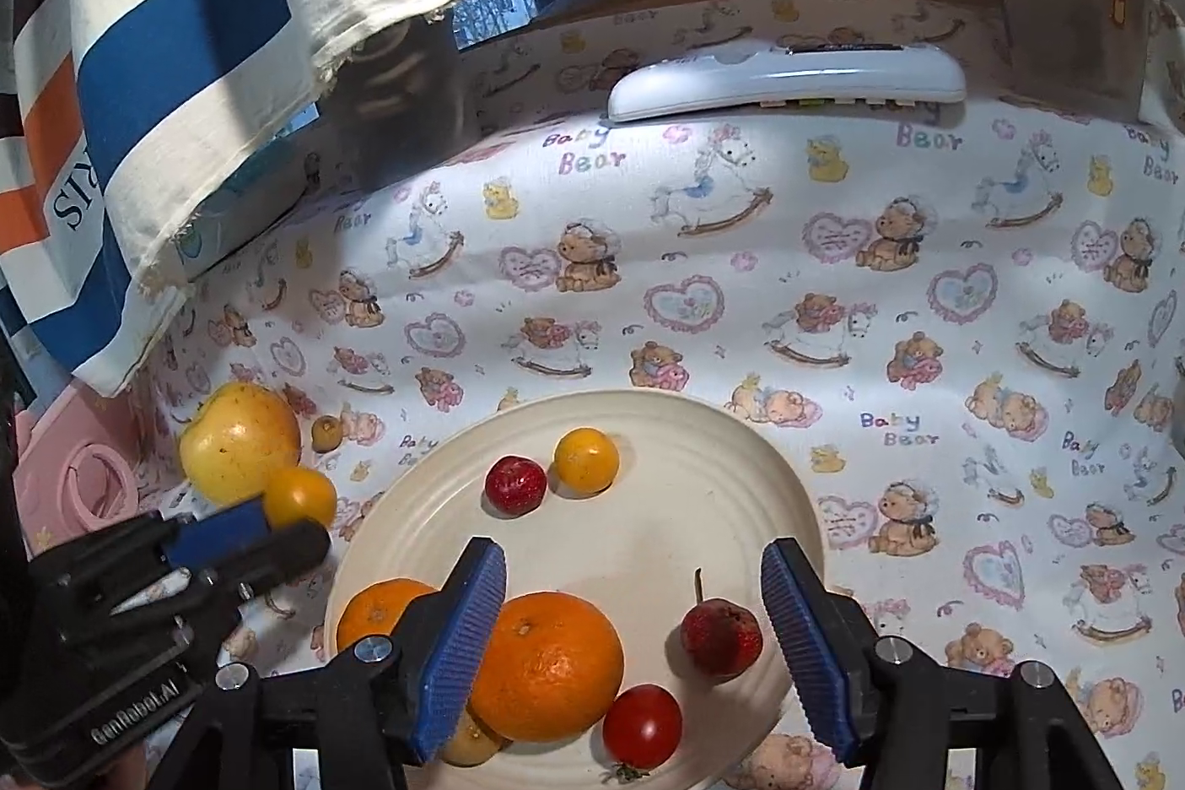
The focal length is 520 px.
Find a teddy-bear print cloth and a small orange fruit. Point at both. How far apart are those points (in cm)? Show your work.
Teddy-bear print cloth: at (972, 349), depth ≈ 21.4 cm
Small orange fruit: at (585, 461), depth ≈ 21.7 cm
Gap in the image plane ≈ 19.3 cm
Depth gap = 21.7 - 21.4 = 0.3 cm
Total distance = √(gap in the image plane² + depth gap²) = √(19.3² + 0.3²) = 19.3 cm
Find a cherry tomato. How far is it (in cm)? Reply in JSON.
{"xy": [643, 725], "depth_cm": 12.7}
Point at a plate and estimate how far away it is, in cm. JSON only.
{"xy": [719, 434], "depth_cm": 21.8}
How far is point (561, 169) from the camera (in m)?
0.189
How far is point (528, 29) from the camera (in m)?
0.264
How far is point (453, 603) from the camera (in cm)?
8.9
